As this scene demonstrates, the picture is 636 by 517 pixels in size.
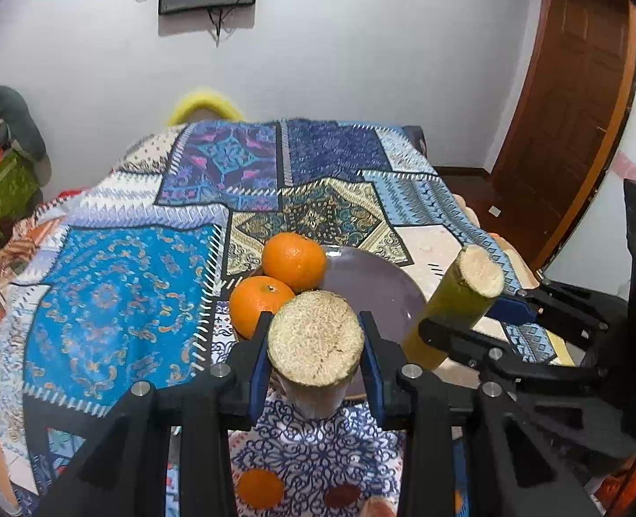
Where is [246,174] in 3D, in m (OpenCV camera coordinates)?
(-0.123, -0.143, 0.442)

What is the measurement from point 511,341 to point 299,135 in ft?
1.724

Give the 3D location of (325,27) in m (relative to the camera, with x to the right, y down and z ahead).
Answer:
(0.036, -1.029, 0.895)

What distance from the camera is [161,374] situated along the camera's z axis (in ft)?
0.672

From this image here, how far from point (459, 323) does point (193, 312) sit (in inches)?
9.47

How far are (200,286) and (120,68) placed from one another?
1.182 metres

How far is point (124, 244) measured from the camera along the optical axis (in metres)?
0.288

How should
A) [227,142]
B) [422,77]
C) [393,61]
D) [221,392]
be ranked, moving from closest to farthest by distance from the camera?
[221,392] < [227,142] < [393,61] < [422,77]

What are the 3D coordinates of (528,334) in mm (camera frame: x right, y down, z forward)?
(279, 103, 273)

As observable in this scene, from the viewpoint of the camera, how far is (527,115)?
1332mm

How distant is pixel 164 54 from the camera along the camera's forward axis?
0.766 metres

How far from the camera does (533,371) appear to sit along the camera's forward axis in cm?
8.2

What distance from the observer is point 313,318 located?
94 mm

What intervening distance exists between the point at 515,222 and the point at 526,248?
0.901 feet

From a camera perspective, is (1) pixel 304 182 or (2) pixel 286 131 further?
(2) pixel 286 131

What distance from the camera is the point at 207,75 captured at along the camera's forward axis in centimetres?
91.7

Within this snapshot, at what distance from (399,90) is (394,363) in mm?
1545

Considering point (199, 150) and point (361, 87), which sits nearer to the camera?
point (199, 150)

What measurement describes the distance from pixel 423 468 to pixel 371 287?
0.854ft

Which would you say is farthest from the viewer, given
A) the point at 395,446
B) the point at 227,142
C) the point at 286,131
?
the point at 286,131

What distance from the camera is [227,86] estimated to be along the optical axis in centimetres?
98.6

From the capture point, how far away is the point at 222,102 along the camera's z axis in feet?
3.365

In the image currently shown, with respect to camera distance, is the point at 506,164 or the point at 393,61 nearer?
the point at 393,61
